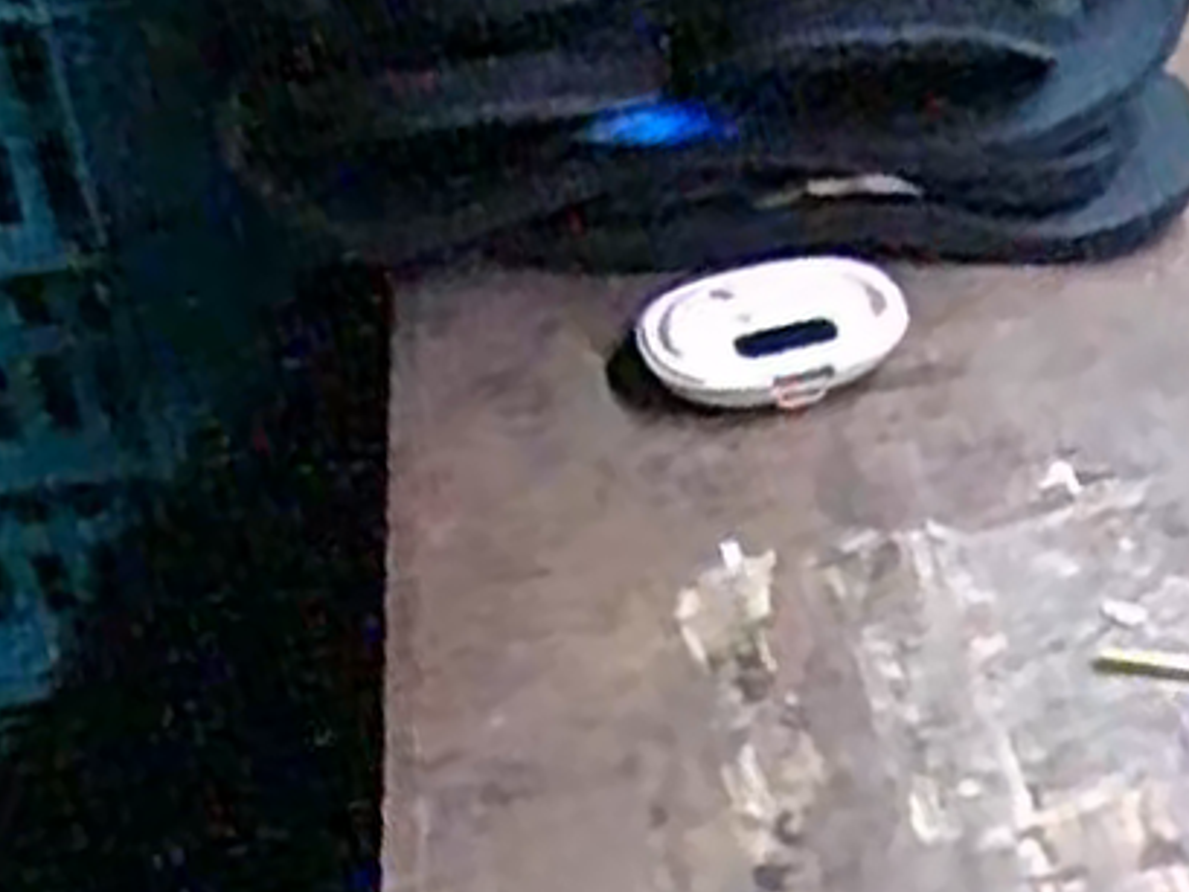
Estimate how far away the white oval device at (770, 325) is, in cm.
51.3
